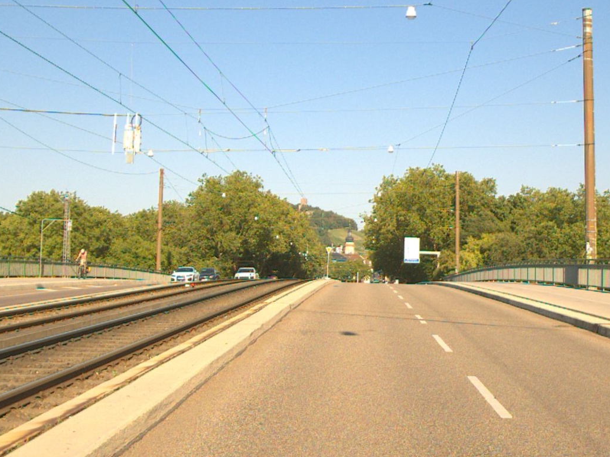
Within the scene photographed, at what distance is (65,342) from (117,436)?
850 centimetres

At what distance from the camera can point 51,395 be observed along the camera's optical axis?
9622mm

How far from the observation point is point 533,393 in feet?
33.2

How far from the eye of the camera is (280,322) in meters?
19.9

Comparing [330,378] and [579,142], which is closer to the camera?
[330,378]

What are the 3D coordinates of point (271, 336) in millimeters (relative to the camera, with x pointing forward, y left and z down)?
(16775, 582, 1801)

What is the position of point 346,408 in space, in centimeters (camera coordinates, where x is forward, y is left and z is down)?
(927, -40, 167)

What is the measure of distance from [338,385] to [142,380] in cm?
221

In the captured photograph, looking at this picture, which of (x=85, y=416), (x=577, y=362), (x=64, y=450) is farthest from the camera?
(x=577, y=362)

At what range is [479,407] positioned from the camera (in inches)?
364

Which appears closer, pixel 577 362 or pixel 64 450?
pixel 64 450

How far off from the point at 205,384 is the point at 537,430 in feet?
13.7

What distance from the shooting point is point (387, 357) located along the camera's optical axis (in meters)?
13.8

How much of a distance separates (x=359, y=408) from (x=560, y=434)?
7.00ft

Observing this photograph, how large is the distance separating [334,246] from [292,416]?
52019 millimetres

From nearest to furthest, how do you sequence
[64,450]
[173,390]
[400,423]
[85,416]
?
[64,450] < [85,416] < [400,423] < [173,390]

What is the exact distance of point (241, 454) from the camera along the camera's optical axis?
715 centimetres

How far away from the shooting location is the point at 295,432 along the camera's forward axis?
7986mm

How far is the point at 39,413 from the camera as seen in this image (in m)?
8.81

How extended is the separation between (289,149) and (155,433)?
33.2 m

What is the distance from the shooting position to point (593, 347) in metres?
15.1

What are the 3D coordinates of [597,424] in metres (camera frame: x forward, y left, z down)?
(8.32, -2.61, 1.67)

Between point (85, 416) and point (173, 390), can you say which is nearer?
point (85, 416)
